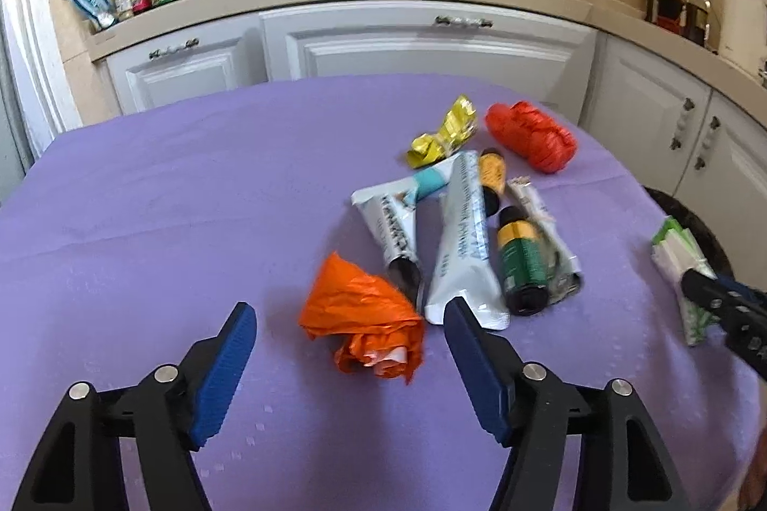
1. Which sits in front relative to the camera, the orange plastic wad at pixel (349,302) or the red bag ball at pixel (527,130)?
the orange plastic wad
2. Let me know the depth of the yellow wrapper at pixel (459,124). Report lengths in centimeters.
The camera is 26.5 centimeters from the yellow wrapper at pixel (459,124).
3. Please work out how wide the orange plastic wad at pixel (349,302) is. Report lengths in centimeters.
Around 5.0 centimeters across.
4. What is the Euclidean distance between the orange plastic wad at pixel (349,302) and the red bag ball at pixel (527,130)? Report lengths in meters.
Around 0.212 meters, point to point.
